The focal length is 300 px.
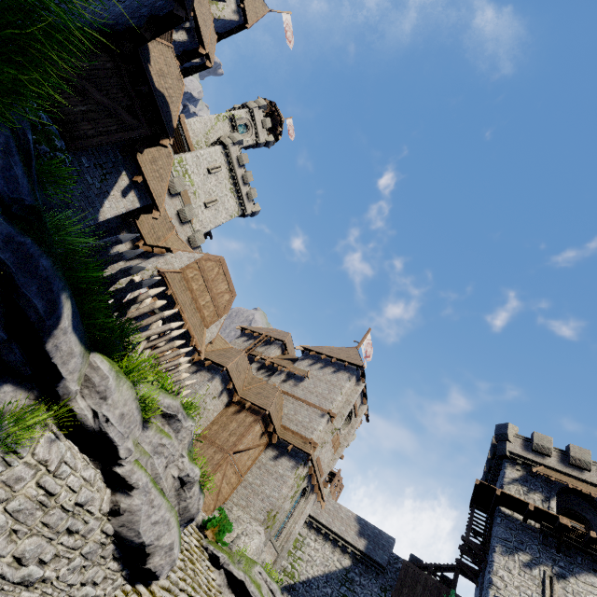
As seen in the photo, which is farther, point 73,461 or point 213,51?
point 213,51

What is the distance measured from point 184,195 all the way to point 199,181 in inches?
140

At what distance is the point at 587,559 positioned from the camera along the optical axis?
20609mm

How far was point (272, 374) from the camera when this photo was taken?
28609mm

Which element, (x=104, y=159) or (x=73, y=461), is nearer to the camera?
(x=73, y=461)

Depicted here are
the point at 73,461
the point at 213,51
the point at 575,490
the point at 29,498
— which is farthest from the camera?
the point at 575,490

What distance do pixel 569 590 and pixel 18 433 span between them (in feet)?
104

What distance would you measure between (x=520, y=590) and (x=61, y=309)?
1215 inches

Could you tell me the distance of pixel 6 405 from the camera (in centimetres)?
536

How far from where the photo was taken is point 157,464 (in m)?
8.73

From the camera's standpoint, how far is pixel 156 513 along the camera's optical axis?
8.27 m

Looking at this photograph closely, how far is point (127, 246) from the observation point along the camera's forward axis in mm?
17531

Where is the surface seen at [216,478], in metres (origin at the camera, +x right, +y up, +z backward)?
(-5.07, -11.21, -18.53)

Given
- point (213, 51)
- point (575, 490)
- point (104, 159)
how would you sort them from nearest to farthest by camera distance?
1. point (104, 159)
2. point (213, 51)
3. point (575, 490)

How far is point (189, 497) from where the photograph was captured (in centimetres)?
1053

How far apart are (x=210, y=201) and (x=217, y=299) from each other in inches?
1026

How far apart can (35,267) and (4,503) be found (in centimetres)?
457

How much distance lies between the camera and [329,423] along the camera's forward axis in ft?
79.3

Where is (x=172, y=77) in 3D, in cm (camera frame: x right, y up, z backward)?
(-546, 954, -1291)

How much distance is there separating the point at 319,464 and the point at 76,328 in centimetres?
2226

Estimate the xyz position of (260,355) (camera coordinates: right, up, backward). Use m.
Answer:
(-3.86, -5.86, -30.52)

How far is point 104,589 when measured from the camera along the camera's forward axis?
8281 millimetres

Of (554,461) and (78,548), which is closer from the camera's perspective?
(78,548)
